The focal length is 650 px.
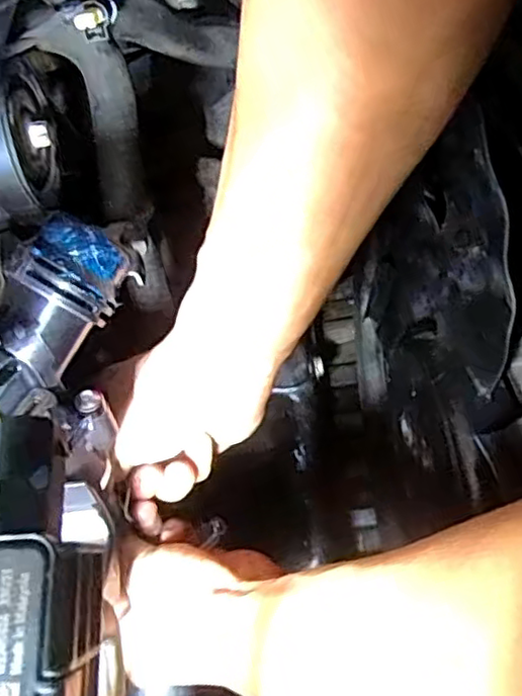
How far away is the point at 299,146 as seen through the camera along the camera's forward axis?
0.235 m

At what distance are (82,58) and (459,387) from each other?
0.266m

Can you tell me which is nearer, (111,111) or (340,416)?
(111,111)

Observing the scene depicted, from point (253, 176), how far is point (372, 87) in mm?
60

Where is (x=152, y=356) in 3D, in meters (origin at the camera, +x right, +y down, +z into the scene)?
(-0.054, 0.003, 0.319)

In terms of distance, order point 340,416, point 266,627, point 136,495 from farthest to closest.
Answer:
point 340,416
point 136,495
point 266,627

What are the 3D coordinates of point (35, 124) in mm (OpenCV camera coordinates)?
(-113, -113, 319)

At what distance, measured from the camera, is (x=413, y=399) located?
0.399 metres

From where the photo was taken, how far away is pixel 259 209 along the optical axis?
0.859ft

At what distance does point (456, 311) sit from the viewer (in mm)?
340

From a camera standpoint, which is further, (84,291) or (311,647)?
(84,291)

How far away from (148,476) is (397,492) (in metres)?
0.432

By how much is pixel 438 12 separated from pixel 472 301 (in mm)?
156

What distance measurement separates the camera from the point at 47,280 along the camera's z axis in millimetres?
244

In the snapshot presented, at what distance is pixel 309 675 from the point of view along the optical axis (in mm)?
223

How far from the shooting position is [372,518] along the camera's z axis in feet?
2.345

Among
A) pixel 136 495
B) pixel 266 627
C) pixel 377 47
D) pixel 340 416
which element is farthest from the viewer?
pixel 340 416

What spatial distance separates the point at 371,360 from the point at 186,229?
0.729 ft

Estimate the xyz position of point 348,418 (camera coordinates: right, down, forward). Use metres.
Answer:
(0.098, 0.077, 0.739)

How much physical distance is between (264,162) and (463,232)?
0.396 ft

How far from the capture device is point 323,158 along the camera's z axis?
0.235 meters

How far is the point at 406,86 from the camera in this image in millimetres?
215

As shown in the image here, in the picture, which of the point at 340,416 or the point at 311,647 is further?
the point at 340,416
